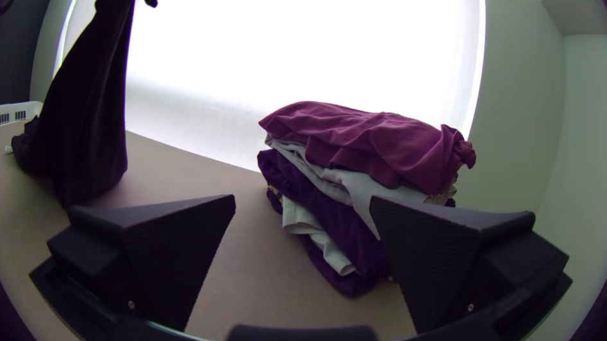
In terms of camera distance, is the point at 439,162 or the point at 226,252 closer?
the point at 439,162

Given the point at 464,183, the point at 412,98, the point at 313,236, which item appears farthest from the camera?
the point at 464,183

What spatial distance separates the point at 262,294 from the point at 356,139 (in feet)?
0.679

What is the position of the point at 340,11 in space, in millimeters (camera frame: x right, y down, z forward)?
(110, -455, 511)

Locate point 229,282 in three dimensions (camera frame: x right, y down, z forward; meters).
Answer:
(-0.083, 0.131, 0.220)

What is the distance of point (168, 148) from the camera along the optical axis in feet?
1.746

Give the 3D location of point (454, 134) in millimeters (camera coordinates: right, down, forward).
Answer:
(169, -36, 204)

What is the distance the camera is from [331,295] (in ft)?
0.787

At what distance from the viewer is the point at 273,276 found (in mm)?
251

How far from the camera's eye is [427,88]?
59.0 centimetres

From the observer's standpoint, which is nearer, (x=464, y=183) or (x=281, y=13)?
(x=281, y=13)

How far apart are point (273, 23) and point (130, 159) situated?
525mm

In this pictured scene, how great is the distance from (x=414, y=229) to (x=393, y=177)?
16.6 centimetres

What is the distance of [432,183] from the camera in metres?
0.195

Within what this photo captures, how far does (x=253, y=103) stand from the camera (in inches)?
24.07

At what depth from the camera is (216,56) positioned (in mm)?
561

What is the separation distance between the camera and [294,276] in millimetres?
260

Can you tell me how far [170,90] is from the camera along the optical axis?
59.3 centimetres

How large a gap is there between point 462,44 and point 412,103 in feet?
1.045

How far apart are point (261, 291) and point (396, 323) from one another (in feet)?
0.541

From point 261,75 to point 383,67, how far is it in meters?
0.360

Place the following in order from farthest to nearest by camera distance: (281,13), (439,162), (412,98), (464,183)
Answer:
(464,183)
(412,98)
(281,13)
(439,162)

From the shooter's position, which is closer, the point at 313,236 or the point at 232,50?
the point at 313,236
